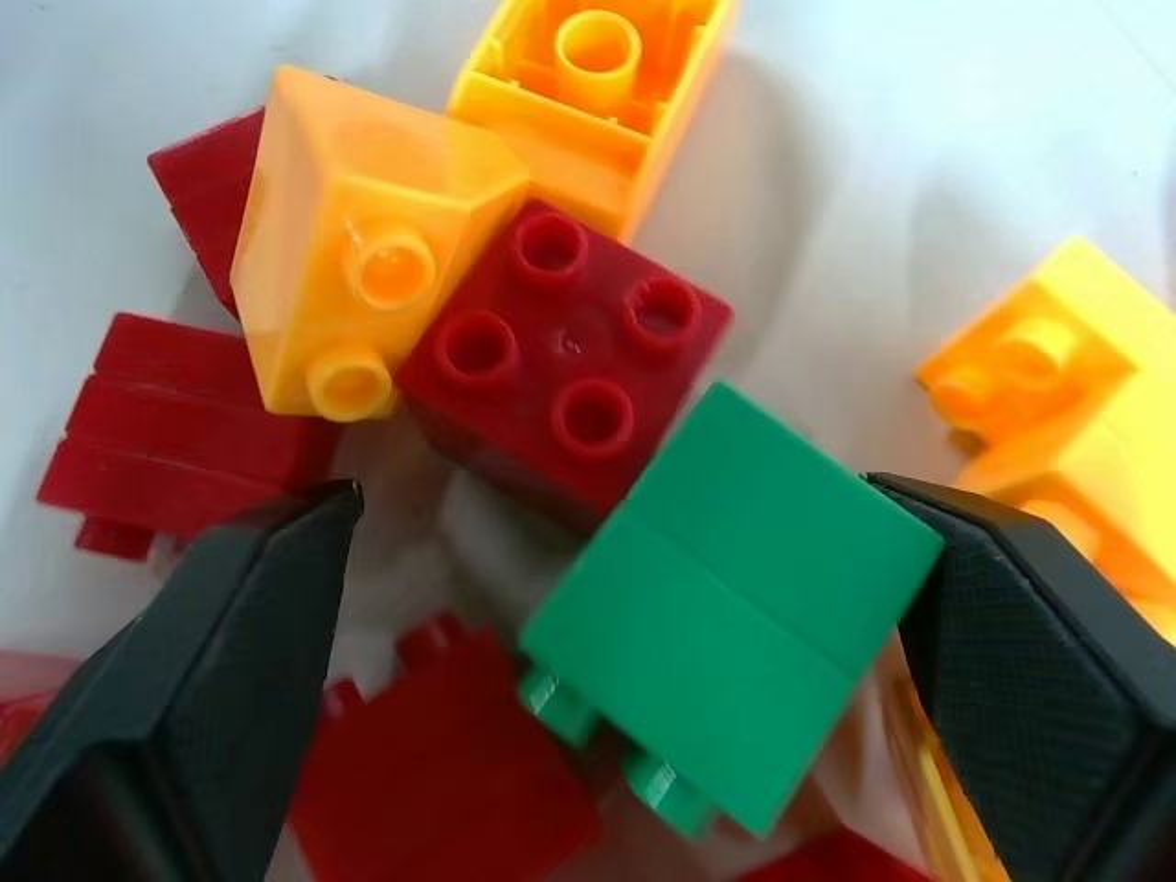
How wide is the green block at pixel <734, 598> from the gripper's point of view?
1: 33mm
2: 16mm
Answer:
1
